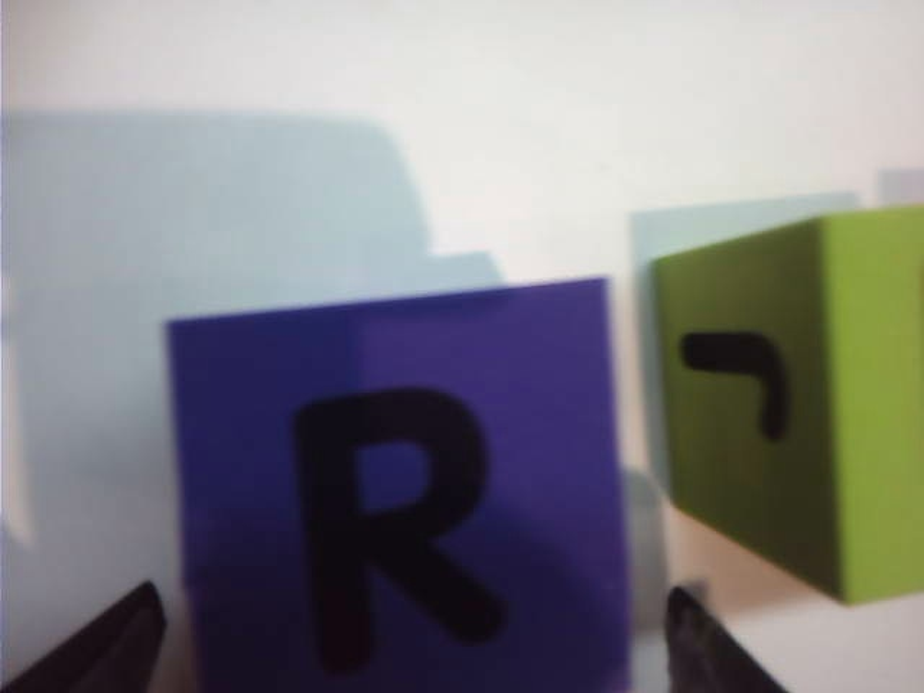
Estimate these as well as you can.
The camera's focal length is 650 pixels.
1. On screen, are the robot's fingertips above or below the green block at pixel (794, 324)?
below
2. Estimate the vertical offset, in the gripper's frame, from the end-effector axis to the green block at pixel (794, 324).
1.5 inches up
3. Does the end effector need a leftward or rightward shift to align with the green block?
right
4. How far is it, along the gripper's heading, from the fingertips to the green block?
0.6 inches
